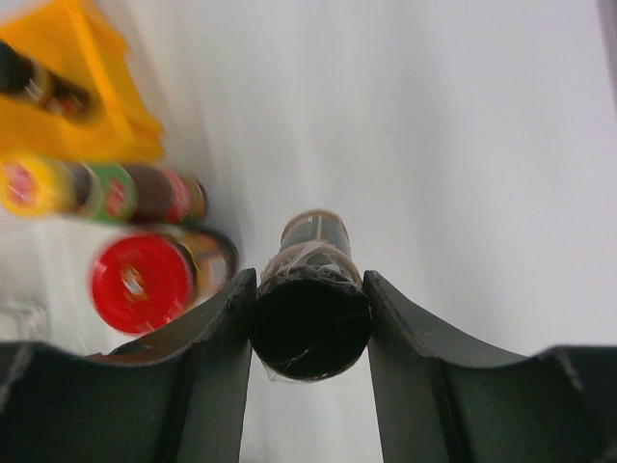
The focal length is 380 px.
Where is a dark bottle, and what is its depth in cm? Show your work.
Location: (26, 81)
Edge pixels: (29, 103), (48, 69)
Apparent span = √((48 - 29)² + (103 - 69)²) = 39 px
Physical span ≈ 3.1 cm
Depth = focal length × physical span / apparent span = 380 × 3.1 / 39 = 30.2 cm
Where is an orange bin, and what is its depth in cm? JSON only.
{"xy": [65, 34], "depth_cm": 36.6}
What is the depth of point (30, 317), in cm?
38.2
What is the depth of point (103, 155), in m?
0.31
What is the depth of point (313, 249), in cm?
14.3
